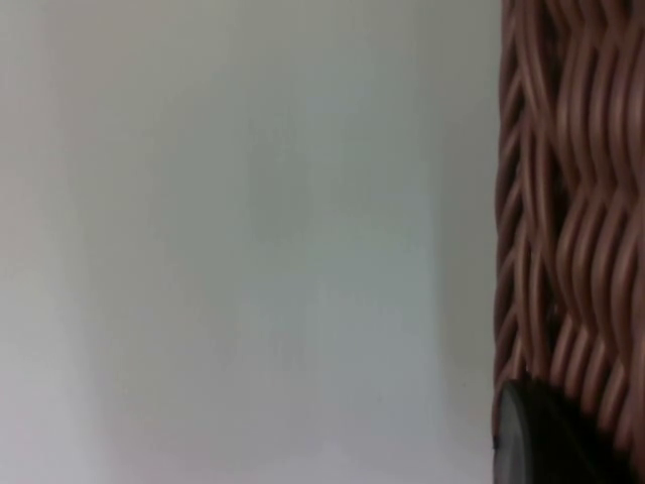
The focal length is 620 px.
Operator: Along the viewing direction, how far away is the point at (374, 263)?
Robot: Approx. 248 mm.
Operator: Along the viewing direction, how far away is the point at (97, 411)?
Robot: Approx. 219 mm.
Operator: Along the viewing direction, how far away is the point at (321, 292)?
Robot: Approx. 242 mm.
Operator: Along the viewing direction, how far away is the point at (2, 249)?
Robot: Approx. 201 mm.
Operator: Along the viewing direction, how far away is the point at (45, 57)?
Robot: Approx. 198 mm.
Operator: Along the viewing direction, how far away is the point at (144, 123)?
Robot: Approx. 211 mm.
